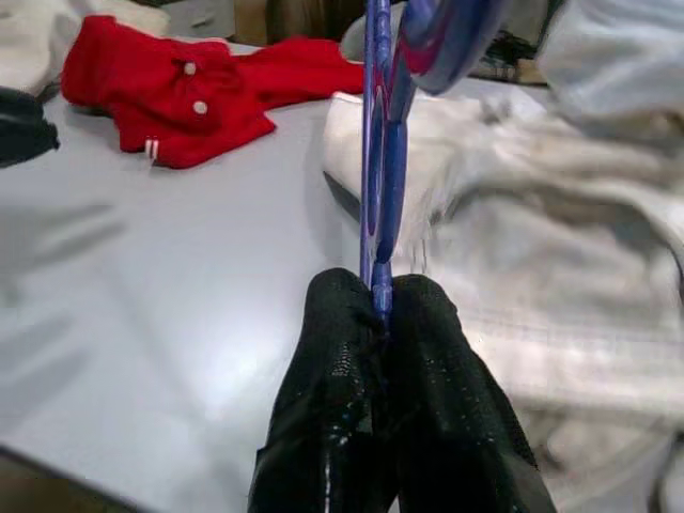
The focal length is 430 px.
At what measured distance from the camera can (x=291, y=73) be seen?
55.8cm

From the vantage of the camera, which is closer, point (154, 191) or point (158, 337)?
point (158, 337)

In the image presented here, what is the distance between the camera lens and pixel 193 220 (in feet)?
1.108

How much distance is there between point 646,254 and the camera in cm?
19.4

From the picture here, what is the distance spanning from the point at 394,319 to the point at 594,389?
142mm

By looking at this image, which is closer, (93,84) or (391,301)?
(391,301)

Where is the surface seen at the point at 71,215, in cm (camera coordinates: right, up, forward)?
(-21.2, 2.9, 33.3)

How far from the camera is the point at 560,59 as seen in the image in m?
0.300

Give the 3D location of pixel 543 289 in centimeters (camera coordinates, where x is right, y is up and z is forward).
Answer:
(9.3, -1.7, 20.1)

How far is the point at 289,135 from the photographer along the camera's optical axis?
472 millimetres

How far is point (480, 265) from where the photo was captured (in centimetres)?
21.6

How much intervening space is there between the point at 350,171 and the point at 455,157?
0.377 ft

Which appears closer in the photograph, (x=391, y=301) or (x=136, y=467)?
(x=391, y=301)

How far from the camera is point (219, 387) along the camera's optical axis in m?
0.222

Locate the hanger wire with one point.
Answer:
[376, 161]

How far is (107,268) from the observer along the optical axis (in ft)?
0.941

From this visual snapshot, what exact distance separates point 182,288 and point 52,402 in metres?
0.093

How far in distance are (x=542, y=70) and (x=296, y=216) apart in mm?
222
